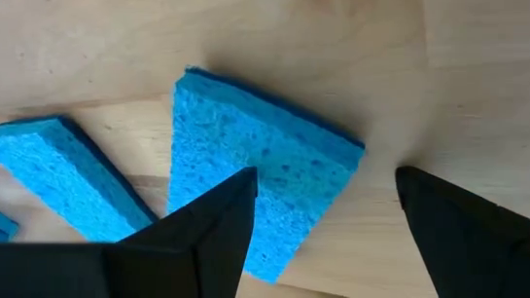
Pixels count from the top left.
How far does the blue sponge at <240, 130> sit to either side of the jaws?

My estimate is 2.8 centimetres to the left.

